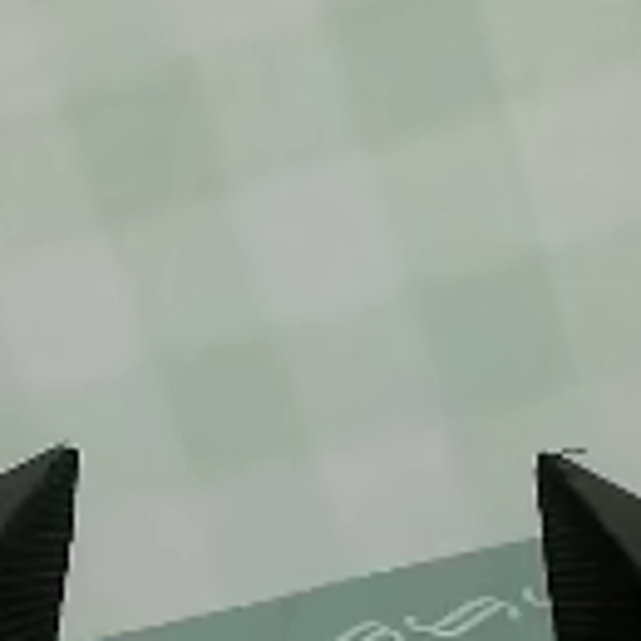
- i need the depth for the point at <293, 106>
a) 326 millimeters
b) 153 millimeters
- a
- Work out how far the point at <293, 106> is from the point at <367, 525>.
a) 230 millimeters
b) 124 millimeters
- b
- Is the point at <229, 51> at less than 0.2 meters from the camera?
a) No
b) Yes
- a
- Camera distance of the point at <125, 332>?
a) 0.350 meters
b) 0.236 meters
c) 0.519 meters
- a
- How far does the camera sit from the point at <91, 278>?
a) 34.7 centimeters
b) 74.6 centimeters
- a
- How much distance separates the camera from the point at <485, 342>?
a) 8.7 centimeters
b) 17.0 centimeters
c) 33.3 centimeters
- c
